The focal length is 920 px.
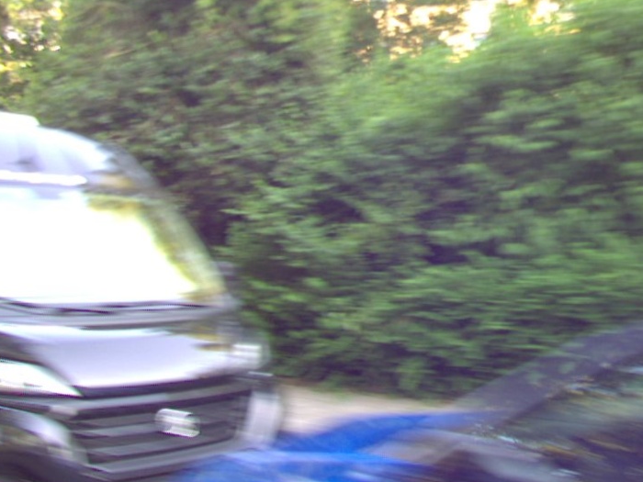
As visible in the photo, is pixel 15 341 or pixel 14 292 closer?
pixel 15 341

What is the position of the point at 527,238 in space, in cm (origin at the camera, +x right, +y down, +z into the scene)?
(207, -3, 900)

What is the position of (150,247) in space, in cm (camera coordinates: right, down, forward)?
(-105, 4, 593)

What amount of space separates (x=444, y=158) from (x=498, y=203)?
3.94 feet

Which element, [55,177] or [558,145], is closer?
[55,177]

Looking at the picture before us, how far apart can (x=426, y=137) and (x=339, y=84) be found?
7.18ft

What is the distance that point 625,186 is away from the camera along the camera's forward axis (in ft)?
29.0

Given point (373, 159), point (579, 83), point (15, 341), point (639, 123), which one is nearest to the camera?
point (15, 341)

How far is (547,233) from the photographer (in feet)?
27.6

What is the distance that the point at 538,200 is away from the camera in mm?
9309

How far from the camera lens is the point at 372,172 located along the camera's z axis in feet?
34.5

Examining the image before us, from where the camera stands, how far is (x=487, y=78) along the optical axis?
30.8ft

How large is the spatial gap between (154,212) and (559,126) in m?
4.83

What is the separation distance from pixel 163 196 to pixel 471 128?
4998 mm

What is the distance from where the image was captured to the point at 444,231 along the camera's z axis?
382 inches

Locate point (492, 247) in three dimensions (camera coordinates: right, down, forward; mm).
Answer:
(1827, 67, 9570)

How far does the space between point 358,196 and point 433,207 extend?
0.87m

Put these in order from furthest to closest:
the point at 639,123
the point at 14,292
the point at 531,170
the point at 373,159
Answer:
the point at 373,159 → the point at 531,170 → the point at 639,123 → the point at 14,292

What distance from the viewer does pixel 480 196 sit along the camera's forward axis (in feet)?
30.3

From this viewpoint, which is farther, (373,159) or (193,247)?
(373,159)

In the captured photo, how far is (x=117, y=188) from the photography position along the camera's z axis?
18.7 ft

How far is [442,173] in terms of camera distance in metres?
9.96

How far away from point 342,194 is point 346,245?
0.81 metres
